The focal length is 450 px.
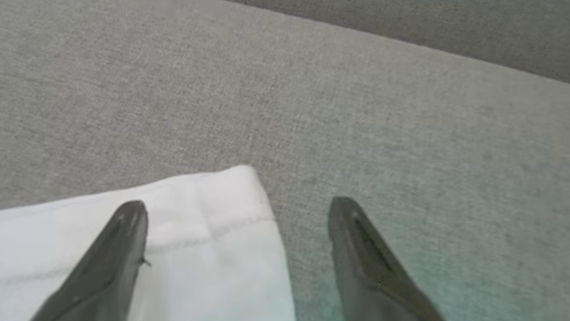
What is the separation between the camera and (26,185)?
0.108 metres

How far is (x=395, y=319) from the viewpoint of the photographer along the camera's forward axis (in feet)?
0.253

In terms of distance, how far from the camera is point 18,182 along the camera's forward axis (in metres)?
0.108

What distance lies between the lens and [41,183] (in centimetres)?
10.9
